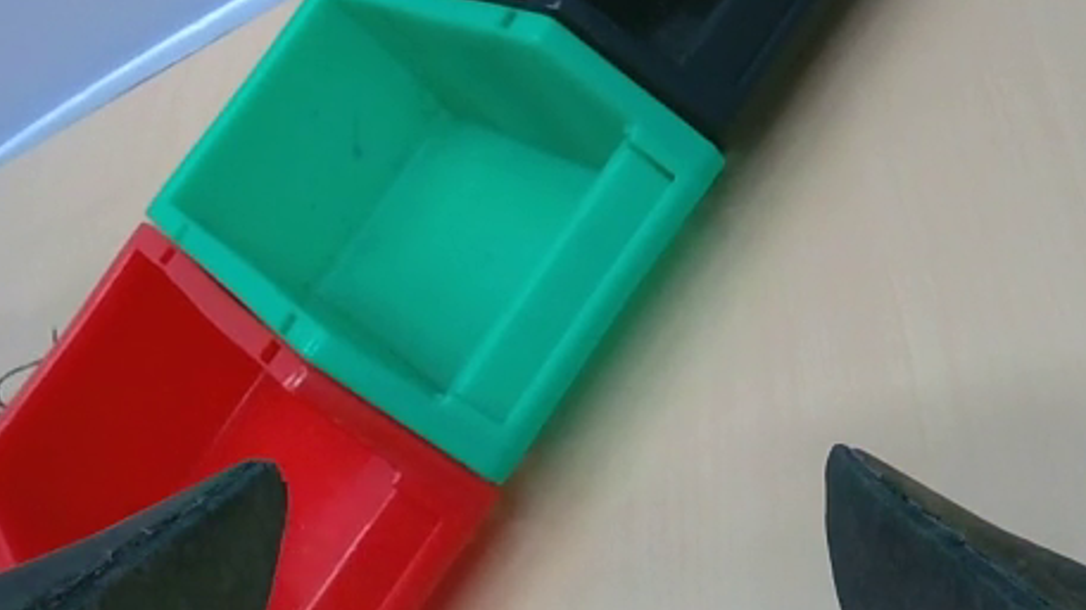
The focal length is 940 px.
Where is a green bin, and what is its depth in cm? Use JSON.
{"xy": [433, 188], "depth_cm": 39.3}
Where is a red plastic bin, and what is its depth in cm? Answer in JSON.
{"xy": [165, 385], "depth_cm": 37.5}
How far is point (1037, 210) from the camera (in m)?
0.25
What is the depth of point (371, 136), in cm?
39.1
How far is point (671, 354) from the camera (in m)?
0.30
